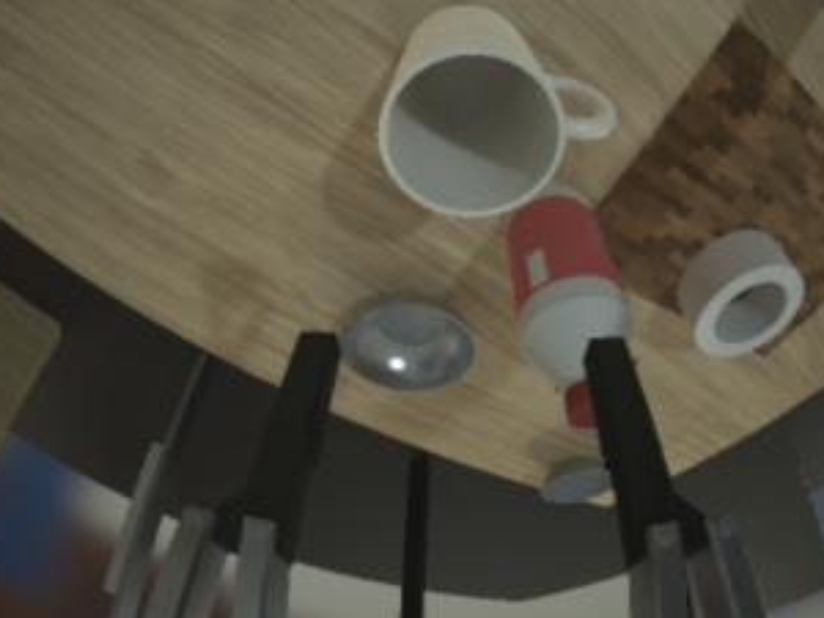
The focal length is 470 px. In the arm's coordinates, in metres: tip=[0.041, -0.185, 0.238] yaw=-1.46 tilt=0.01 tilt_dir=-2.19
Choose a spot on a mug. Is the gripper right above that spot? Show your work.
Mug: pixel (476, 116)
Spot straight below the gripper: (458, 96)
Offset right in the image ≈ 0.012 m
Offset up in the image ≈ -0.014 m
Image right, in the arm's axes = (cos(yaw), sin(yaw)) = (cos(-1.46), sin(-1.46)) = (0.111, -0.994)
Image up, in the arm's axes = (-sin(yaw), cos(yaw)) = (0.994, 0.111)
Move = offset right × image right + offset up × image up = 0.012 × (0.111, -0.994) + (-0.014) × (0.994, 0.111) = (-0.013, -0.013) m
Target = tip + move = (0.041, -0.185) + (-0.013, -0.013) = (0.028, -0.198) m
Distance to move = √((-0.013)² + (-0.013)²) = 0.018 m
Lined up (within 0.02 m)? 0.018 < 0.02, so yes
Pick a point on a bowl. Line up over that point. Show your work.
Bowl: pixel (407, 344)
Spot straight below the gripper: (458, 96)
Offset right in the image ≈ -0.041 m
Offset up in the image ≈ -0.237 m
Image right, in the arm's axes = (cos(yaw), sin(yaw)) = (cos(-1.46), sin(-1.46)) = (0.111, -0.994)
Image up, in the arm's axes = (-sin(yaw), cos(yaw)) = (0.994, 0.111)
Move = offset right × image right + offset up × image up = -0.041 × (0.111, -0.994) + (-0.237) × (0.994, 0.111) = (-0.240, 0.014) m
Target = tip + move = (0.041, -0.185) + (-0.240, 0.014) = (-0.199, -0.171) m
Distance to move = √((-0.240)² + 0.014²) = 0.240 m
Already lined up (within 0.02 m)? 0.240 ≥ 0.02, so no
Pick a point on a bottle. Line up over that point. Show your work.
Bottle: pixel (564, 292)
Spot straight below the gripper: (458, 96)
Offset right in the image ≈ 0.058 m
Offset up in the image ≈ -0.069 m
Image right, in the arm's axes = (cos(yaw), sin(yaw)) = (cos(-1.46), sin(-1.46)) = (0.111, -0.994)
Image up, in the arm's axes = (-sin(yaw), cos(yaw)) = (0.994, 0.111)
Move = offset right × image right + offset up × image up = 0.058 × (0.111, -0.994) + (-0.069) × (0.994, 0.111) = (-0.062, -0.065) m
Target = tip + move = (0.041, -0.185) + (-0.062, -0.065) = (-0.021, -0.250) m
Distance to move = √((-0.062)² + (-0.065)²) = 0.090 m
Already lined up (within 0.02 m)? 0.090 ≥ 0.02, so no
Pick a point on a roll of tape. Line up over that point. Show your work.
Roll of tape: pixel (731, 273)
Spot straight below the gripper: (458, 96)
Offset right in the image ≈ 0.222 m
Offset up in the image ≈ -0.114 m
Image right, in the arm's axes = (cos(yaw), sin(yaw)) = (cos(-1.46), sin(-1.46)) = (0.111, -0.994)
Image up, in the arm's axes = (-sin(yaw), cos(yaw)) = (0.994, 0.111)
Move = offset right × image right + offset up × image up = 0.222 × (0.111, -0.994) + (-0.114) × (0.994, 0.111) = (-0.089, -0.233) m
Target = tip + move = (0.041, -0.185) + (-0.089, -0.233) = (-0.048, -0.418) m
Distance to move = √((-0.089)² + (-0.233)²) = 0.249 m
Already lined up (within 0.02 m)? 0.249 ≥ 0.02, so no
